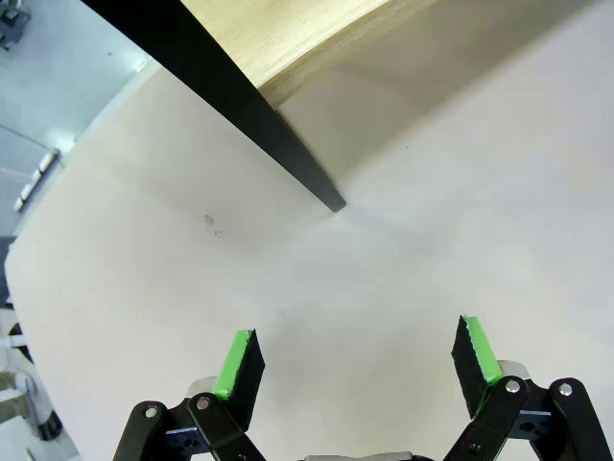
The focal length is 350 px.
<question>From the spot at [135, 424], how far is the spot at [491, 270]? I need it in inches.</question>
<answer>9 in</answer>
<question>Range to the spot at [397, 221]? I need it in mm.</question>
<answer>234 mm</answer>
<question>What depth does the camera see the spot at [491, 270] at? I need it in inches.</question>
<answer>8 in</answer>
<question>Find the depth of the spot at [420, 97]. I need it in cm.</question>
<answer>24 cm</answer>
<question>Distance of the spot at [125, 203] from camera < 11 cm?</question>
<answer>no</answer>
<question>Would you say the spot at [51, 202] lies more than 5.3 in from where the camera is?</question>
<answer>yes</answer>
